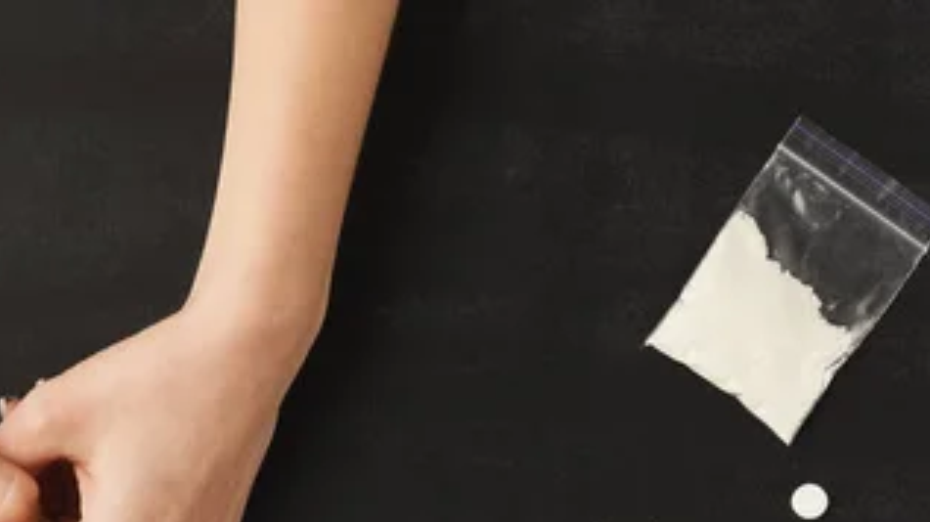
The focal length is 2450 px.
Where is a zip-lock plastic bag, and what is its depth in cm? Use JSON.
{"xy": [796, 277], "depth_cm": 85.7}
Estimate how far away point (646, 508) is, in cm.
84.4
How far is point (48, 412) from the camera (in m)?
0.80
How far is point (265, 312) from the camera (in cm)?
81.3
